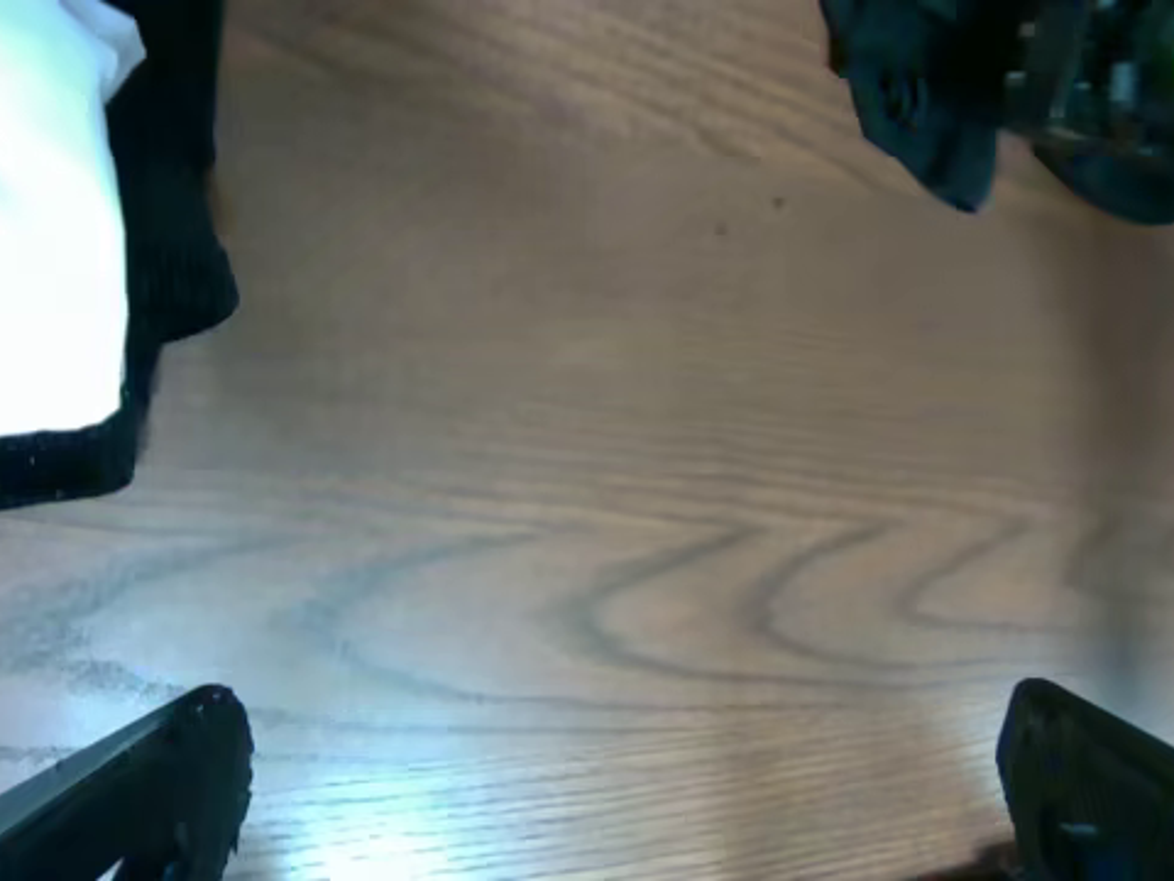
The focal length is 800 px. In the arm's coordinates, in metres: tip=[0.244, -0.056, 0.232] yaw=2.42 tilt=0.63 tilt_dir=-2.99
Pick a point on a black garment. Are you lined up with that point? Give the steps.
Black garment: pixel (52, 466)
Where the gripper would land if lowered vertically: (347, 528)
Gap right in the picture ≈ -0.095 m
Gap up in the picture ≈ 0.025 m
Picture right, in the arm's axes = (cos(yaw), sin(yaw)) = (cos(2.42), sin(2.42)) = (-0.751, 0.661)
Picture up, in the arm's axes = (-sin(yaw), cos(yaw)) = (-0.661, -0.751)
Move = gap right · picture right + gap up · picture up = -0.095 · (-0.751, 0.661) + 0.025 · (-0.661, -0.751) = (0.055, -0.082) m
Goal = tip + move = (0.244, -0.056) + (0.055, -0.082) = (0.299, -0.138) m
Length of the move = √(0.055² + (-0.082)²) = 0.099 m
Lined up (within 0.02 m)? 0.099 ≥ 0.02, so no
